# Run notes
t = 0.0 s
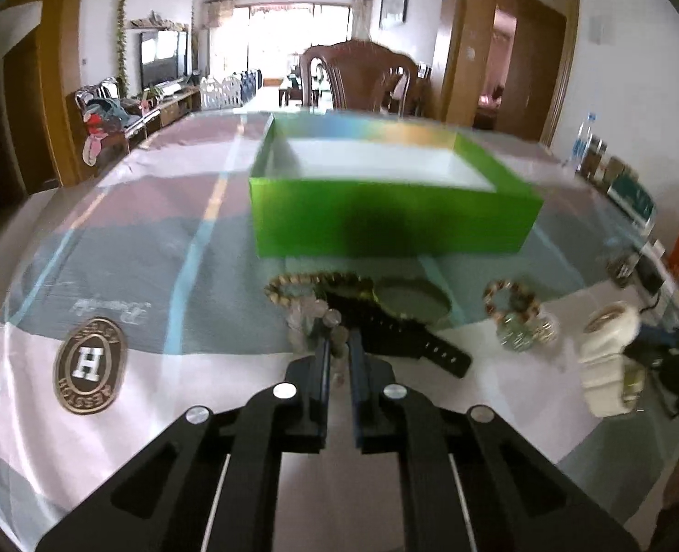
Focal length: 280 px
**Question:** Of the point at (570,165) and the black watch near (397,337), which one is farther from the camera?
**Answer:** The point at (570,165).

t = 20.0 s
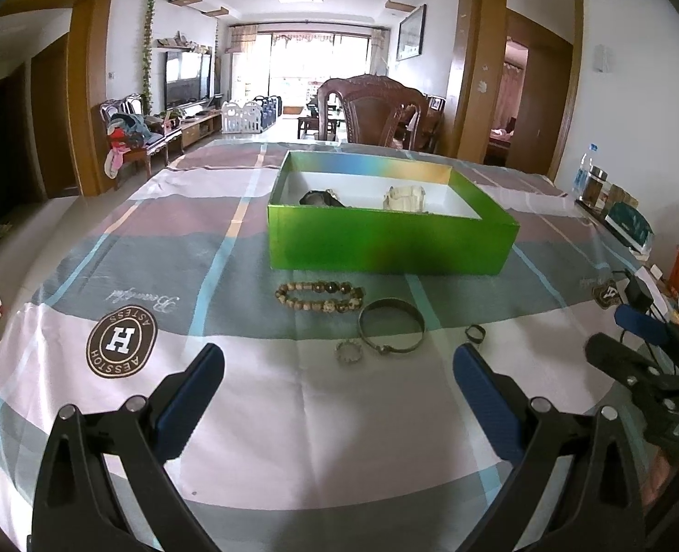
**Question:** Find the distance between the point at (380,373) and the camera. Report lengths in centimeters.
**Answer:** 20 cm.

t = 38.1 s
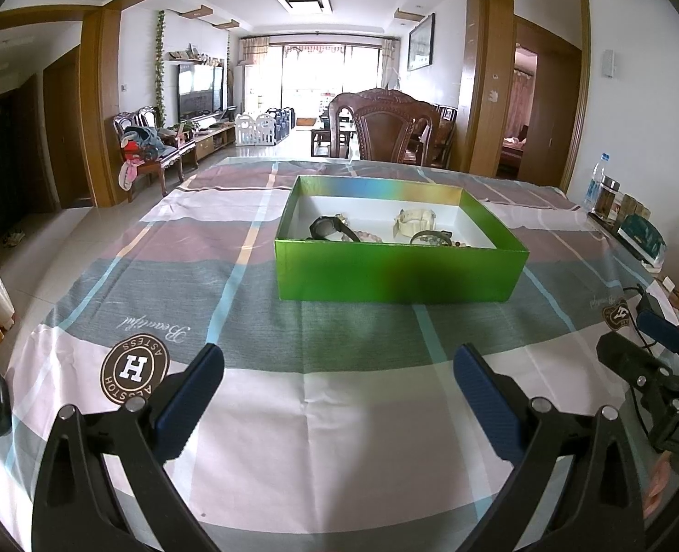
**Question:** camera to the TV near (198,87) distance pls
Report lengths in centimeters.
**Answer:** 346 cm.

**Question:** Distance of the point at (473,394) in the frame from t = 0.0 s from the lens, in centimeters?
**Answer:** 16 cm.

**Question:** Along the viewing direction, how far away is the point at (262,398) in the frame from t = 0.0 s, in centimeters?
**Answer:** 8 cm.

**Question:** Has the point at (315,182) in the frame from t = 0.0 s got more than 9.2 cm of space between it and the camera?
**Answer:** Yes.

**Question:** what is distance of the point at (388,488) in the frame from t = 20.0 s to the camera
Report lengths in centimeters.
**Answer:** 14 cm.

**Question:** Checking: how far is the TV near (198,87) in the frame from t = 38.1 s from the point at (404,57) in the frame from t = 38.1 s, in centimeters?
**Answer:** 374 cm.

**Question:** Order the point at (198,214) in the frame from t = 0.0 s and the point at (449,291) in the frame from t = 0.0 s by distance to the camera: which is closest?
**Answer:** The point at (449,291) in the frame from t = 0.0 s.

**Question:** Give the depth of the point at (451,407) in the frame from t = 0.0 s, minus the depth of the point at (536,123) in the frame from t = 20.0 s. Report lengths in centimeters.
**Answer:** -213 cm.

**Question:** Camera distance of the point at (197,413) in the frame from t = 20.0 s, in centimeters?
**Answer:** 8 cm.

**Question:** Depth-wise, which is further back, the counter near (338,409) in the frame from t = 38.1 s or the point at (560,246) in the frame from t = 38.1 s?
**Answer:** The point at (560,246) in the frame from t = 38.1 s.

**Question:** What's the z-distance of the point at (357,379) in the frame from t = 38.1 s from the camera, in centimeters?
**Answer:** 22 cm.

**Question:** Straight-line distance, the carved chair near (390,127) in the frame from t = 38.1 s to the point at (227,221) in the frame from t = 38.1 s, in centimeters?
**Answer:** 84 cm.

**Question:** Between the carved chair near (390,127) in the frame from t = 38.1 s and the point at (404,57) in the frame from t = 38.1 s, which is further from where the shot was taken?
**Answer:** The point at (404,57) in the frame from t = 38.1 s.

